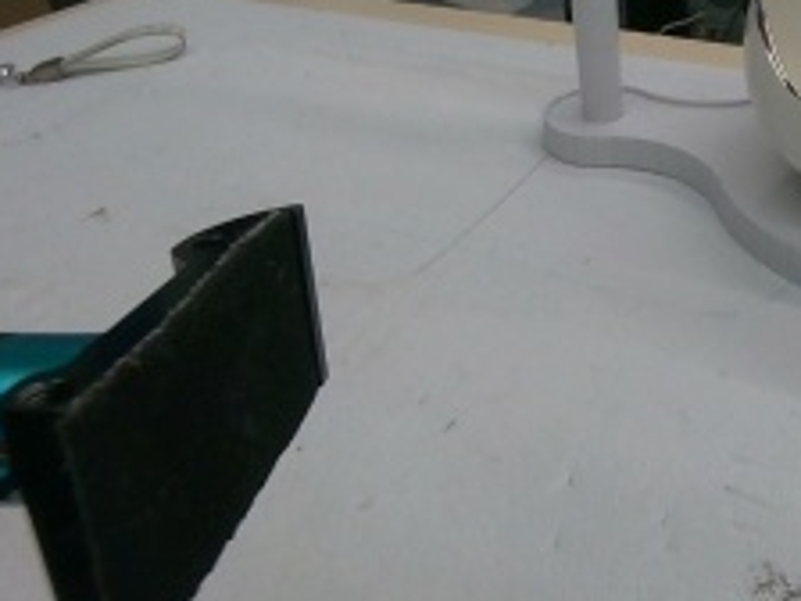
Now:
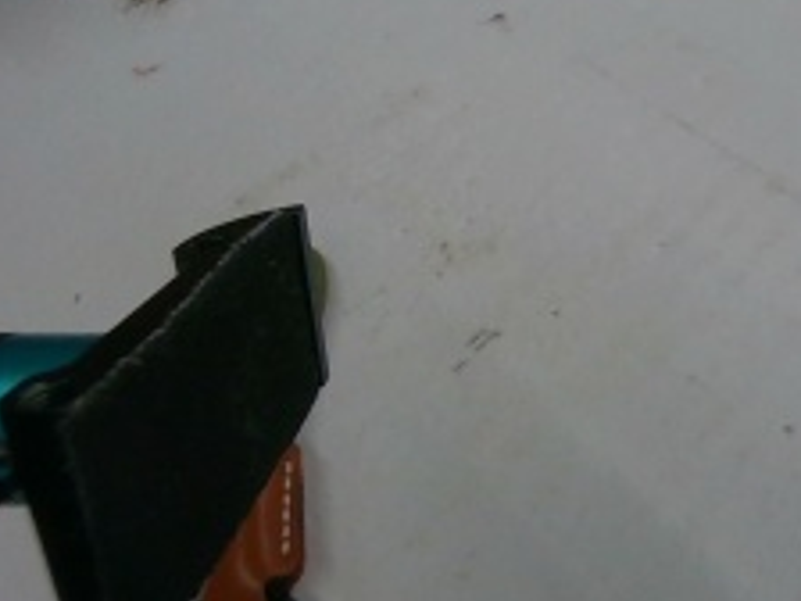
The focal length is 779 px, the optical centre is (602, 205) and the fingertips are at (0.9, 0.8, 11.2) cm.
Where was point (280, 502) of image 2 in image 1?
out of view
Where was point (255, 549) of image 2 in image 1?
out of view
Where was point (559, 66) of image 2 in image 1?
[149, 236]
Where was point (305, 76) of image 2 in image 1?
out of view
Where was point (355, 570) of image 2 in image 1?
out of view
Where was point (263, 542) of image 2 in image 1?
out of view
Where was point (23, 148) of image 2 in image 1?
out of view
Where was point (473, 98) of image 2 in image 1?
[62, 275]
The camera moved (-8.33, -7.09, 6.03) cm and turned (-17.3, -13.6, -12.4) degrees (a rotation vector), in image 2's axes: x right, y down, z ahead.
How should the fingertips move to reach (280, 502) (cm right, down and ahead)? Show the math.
In image 1: out of view, so can't triangulate
Estimated depth ≈ 17.2 cm
Right of the camera = (x - centre x) × depth / focal length = (280 - 602) × 17.2 / 779 = -7.1 cm
Down from the camera = (y - centre y) × depth / focal length = (502 - 205) × 17.2 / 779 = 6.6 cm
Offset = (right, down, depth) - fingertips = (-7.1, 6.6, 17.2) - (0.9, 0.8, 11.2) = (-8.0, 5.8, 6.0) cm
If I closed now, would that point be between the fingertips? no
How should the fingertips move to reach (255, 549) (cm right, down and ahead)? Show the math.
In image 1: out of view, so can't triangulate
Estimated depth ≈ 16.3 cm
Right of the camera = (x - centre x) × depth / focal length = (255 - 602) × 16.3 / 779 = -7.3 cm
Down from the camera = (y - centre y) × depth / focal length = (549 - 205) × 16.3 / 779 = 7.2 cm
Offset = (right, down, depth) - fingertips = (-7.3, 7.2, 16.3) - (0.9, 0.8, 11.2) = (-8.2, 6.4, 5.1) cm
If I closed now, would that point be between the fingertips? no
